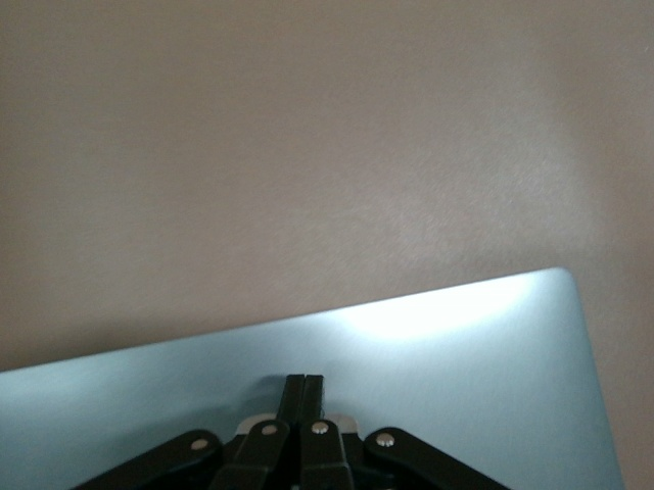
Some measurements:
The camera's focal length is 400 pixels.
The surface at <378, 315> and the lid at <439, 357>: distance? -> 1.5 in
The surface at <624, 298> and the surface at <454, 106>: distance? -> 5.5 in
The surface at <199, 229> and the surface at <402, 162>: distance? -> 4.3 in
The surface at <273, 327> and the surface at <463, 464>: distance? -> 4.4 in
